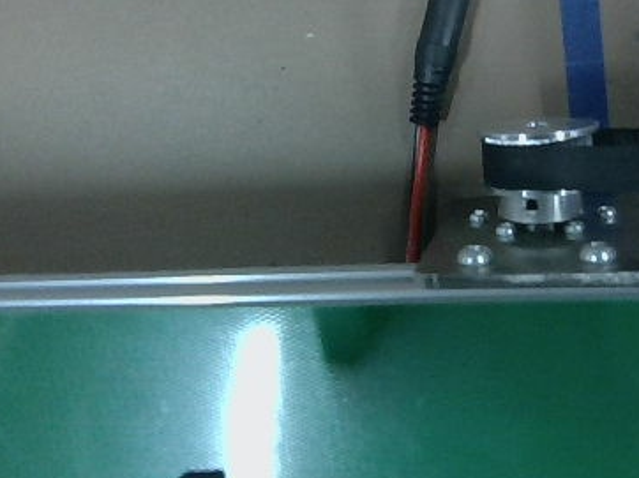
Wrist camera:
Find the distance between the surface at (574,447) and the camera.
Seen from the camera, the surface at (574,447) lies at a depth of 16.2 cm.
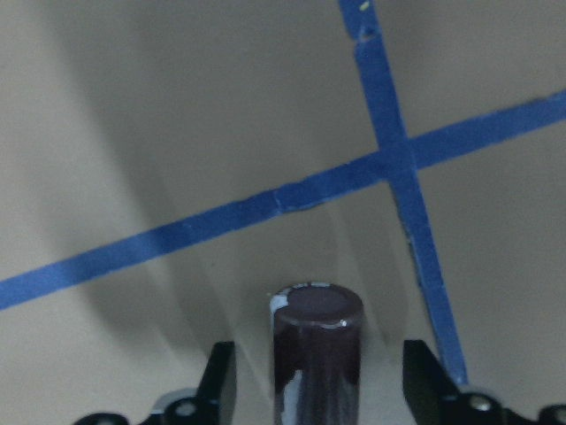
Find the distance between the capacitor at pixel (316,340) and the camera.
Seen from the camera, the capacitor at pixel (316,340) lies at a depth of 11.9 cm.
